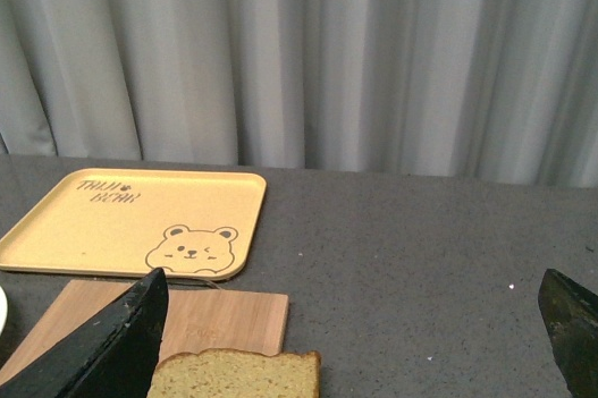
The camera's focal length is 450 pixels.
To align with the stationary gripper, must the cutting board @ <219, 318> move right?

Yes

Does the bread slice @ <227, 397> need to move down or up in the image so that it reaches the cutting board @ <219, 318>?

Up

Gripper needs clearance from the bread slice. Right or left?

Right

